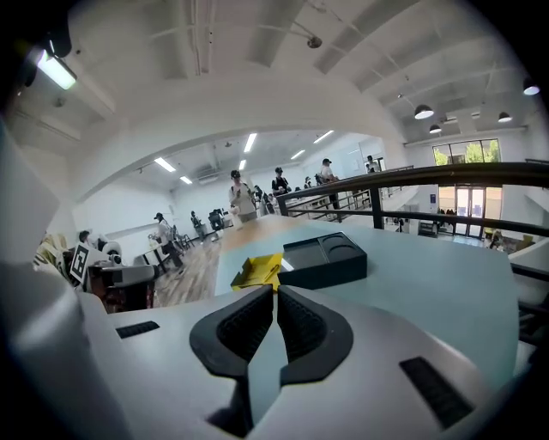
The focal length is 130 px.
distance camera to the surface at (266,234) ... 3 feet
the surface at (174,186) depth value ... 15 feet
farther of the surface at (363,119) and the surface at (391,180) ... the surface at (363,119)
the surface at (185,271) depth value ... 8 feet
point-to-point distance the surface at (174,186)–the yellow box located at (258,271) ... 20 feet
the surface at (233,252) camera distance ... 3 feet
